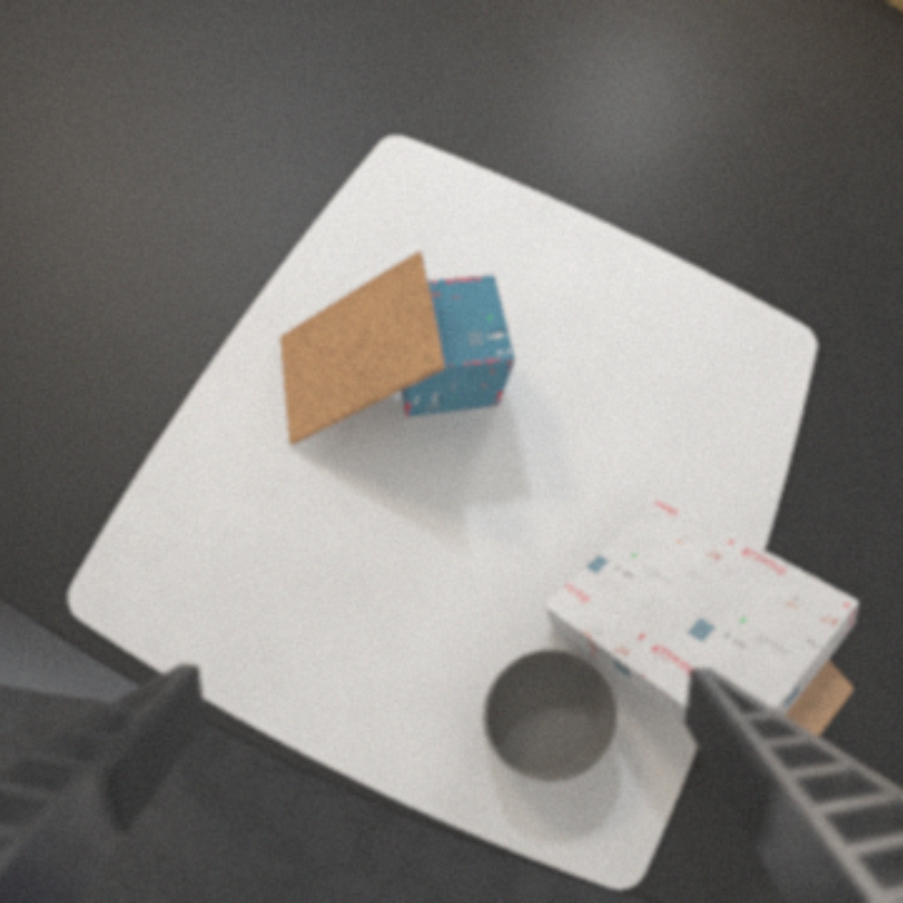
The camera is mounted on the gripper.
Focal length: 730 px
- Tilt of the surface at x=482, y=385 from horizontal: 90 deg
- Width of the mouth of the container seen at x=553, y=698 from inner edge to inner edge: 6.9 cm
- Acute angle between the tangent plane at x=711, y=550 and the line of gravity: 53 deg
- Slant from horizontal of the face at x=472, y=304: 0 deg
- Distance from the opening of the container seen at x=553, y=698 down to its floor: 2.9 cm
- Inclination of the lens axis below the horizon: 68 deg
